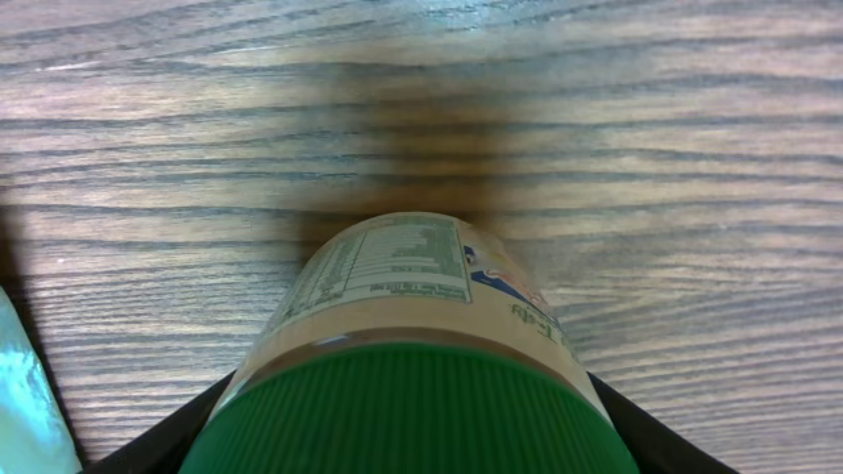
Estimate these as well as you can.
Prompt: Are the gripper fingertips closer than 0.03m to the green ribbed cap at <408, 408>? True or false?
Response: False

